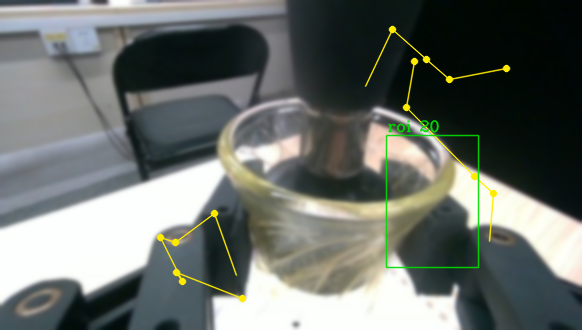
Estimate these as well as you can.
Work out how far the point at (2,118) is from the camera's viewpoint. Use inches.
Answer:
43.4 in.
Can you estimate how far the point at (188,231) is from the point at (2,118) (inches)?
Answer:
58.5 in.
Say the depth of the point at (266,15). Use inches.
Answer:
62.3 in.
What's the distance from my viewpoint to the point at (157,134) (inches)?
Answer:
37.6 in.
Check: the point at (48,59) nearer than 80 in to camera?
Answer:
Yep.
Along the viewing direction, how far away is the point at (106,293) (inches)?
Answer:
2.5 in.
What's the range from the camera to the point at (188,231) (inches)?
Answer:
2.8 in.
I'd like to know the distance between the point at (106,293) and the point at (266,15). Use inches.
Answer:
68.1 in.
